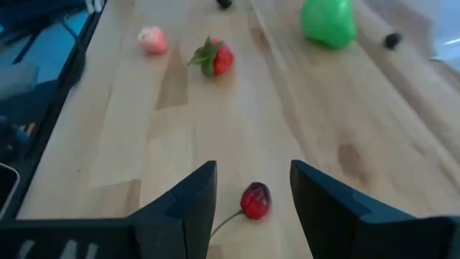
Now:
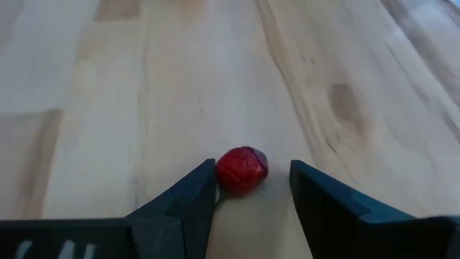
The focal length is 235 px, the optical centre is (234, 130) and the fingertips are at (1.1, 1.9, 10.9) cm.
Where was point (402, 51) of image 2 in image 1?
[401, 113]
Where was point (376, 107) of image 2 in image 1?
[378, 163]
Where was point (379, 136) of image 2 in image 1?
[381, 186]
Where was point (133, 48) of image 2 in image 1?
[185, 127]
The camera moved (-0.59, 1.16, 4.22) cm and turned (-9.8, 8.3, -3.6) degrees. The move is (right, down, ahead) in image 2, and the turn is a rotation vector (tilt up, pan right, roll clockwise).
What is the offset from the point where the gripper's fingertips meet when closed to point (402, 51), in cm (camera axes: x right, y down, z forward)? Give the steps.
Match in image 1: (401, 113)
Lens distortion: small
Without the rotation = (401, 113) rotated by (9.8, -8.3, 3.6) degrees = (359, 84)
Disparity in x = 359 − 402 = -43 px
Pixels from centre = 359 − 234 = 125 px
Depth = (focal length × move right − pixels from centre × move ahead) ÷ disparity = (235 × (-0.59) − 125 × 4.22) ÷ (-43) = (-138.65 − 527.5) ÷ (-43) = -666.15 ÷ (-43) = 15.5 cm
Right of the camera = (x − centre x) × depth ÷ focal length = (402 − 234) × 15.5 ÷ 235 = 11.1 cm
Down from the camera = (y − centre y) × depth ÷ focal length = (51 − 130) × 15.5 ÷ 235 = -5.2 cm
Offset = (right, down, depth) − fingertips = (11.1, -5.2, 15.5) − (1.1, 1.9, 10.9) = (10.0, -7.1, 4.6) cm
Between the fingers? no
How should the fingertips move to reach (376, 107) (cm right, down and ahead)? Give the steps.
Match in image 1: (378, 163)
Lens distortion: small
Without the rotation = (378, 163) rotated by (9.8, -8.3, 3.6) degrees = (332, 129)
Disparity in x = 332 − 376 = -44 px
Pixels from centre = 332 − 234 = 98 px
Depth = (focal length × move right − pixels from centre × move ahead) ÷ disparity = (235 × (-0.59) − 98 × 4.22) ÷ (-44) = (-138.65 − 413.56) ÷ (-44) = -552.21 ÷ (-44) = 12.6 cm
Right of the camera = (x − centre x) × depth ÷ focal length = (376 − 234) × 12.6 ÷ 235 = 7.6 cm
Down from the camera = (y − centre y) × depth ÷ focal length = (107 − 130) × 12.6 ÷ 235 = -1.2 cm
Offset = (right, down, depth) − fingertips = (7.6, -1.2, 12.6) − (1.1, 1.9, 10.9) = (6.5, -3.1, 1.7) cm
Between the fingers? no
